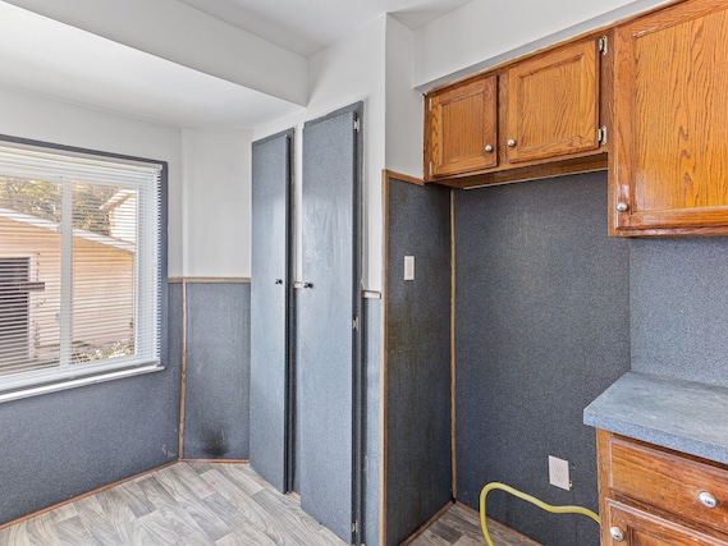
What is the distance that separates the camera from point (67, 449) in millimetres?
2174

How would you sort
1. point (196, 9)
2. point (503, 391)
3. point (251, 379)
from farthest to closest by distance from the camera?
point (251, 379) → point (503, 391) → point (196, 9)

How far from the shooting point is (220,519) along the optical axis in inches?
82.5

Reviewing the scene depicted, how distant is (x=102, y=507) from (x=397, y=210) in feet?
7.57

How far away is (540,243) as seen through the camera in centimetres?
197

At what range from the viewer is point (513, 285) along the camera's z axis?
2.06 metres

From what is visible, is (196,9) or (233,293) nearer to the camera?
(196,9)

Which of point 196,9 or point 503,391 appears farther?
point 503,391

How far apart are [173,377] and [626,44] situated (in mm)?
2914

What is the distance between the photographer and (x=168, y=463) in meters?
2.59

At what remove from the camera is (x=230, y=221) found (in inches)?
105

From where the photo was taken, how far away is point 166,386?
2582 millimetres

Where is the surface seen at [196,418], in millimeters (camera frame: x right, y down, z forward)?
(-1145, 994, 2652)

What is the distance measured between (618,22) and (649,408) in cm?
132

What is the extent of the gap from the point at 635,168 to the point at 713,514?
3.38 ft

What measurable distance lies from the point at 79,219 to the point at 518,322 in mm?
2519

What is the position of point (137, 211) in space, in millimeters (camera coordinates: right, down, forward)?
(-1456, -394, 2482)

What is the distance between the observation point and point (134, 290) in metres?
2.49

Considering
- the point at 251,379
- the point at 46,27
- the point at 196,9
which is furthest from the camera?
the point at 251,379

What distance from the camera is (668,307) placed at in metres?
1.51

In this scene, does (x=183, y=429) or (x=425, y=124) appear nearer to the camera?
(x=425, y=124)

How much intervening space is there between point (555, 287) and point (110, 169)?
260 cm

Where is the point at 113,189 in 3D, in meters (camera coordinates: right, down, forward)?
(-1.55, -0.51, 2.38)
